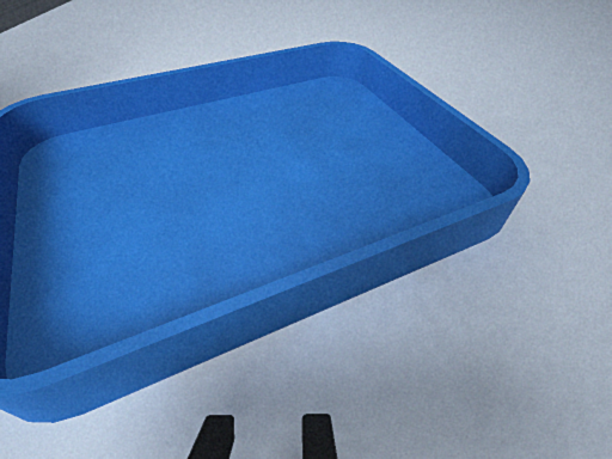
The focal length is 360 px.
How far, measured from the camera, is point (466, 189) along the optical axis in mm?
218

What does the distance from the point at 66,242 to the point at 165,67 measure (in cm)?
20.8

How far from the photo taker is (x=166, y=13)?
0.419 meters

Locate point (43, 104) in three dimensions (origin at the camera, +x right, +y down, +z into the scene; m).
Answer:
(-0.171, -0.081, 0.235)

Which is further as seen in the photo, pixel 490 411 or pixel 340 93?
pixel 340 93

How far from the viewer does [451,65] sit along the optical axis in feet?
1.106

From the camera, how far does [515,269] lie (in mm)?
183

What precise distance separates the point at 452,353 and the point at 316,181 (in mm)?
121

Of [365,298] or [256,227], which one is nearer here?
[365,298]

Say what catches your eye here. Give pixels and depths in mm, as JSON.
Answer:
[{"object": "tray", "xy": [221, 213], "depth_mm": 203}]

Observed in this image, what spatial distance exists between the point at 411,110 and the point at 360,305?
0.520 ft

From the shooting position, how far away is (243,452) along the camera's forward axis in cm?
12.9

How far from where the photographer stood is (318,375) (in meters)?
0.147

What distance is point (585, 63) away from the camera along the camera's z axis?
13.44 inches

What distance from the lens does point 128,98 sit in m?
0.255

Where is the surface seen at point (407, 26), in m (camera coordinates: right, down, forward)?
(0.112, -0.224, 0.399)

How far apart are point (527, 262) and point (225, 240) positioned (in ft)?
0.517

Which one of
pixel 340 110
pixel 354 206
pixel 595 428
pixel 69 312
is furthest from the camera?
pixel 340 110
